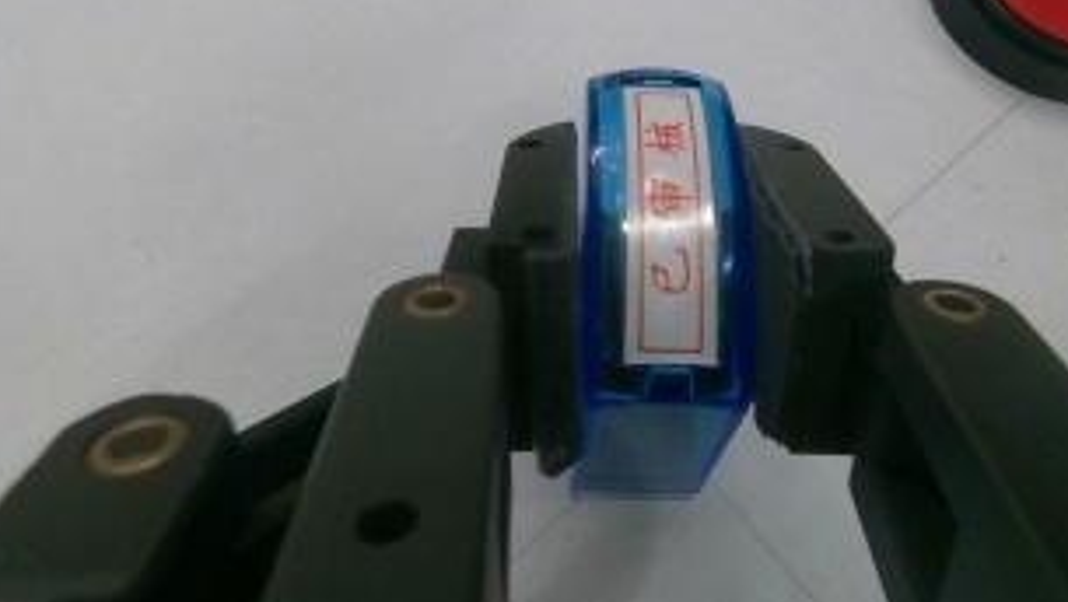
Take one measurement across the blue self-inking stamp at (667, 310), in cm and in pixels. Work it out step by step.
True size ≈ 6.7 cm
Edge pixels: (662, 494), (674, 70)
Size in pixels = √((674 − 662)² + (494 − 70)²) = 424 px
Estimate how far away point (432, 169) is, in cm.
16.7
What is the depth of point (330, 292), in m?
0.15
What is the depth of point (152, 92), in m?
0.17
